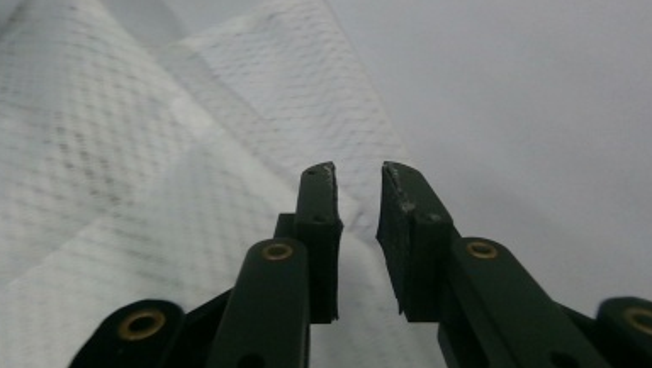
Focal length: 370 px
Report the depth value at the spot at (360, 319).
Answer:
Roughly 12.9 cm.
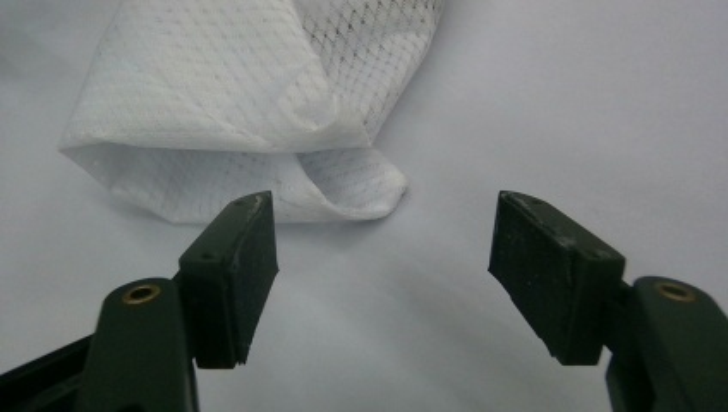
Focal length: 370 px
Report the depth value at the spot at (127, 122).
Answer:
Roughly 14.1 cm.
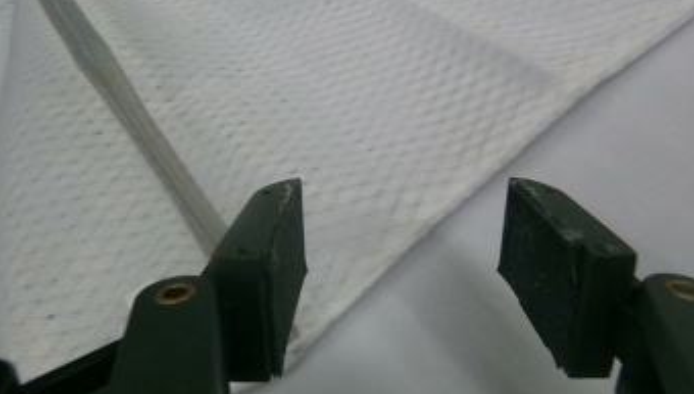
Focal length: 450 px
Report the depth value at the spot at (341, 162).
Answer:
Roughly 16.6 cm.
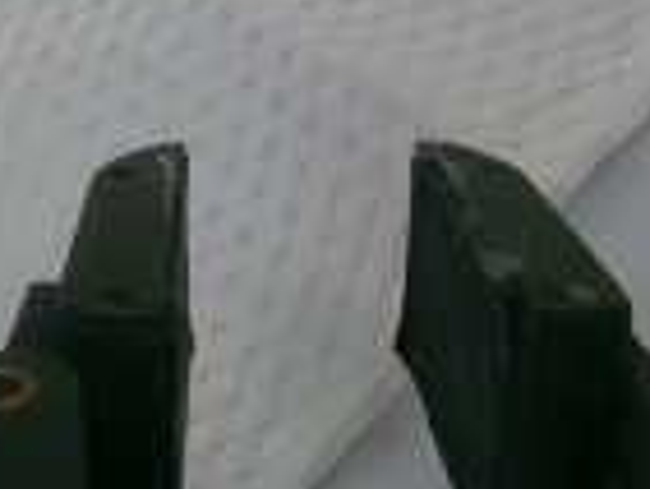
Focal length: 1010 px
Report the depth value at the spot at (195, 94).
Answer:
Roughly 16.9 cm.
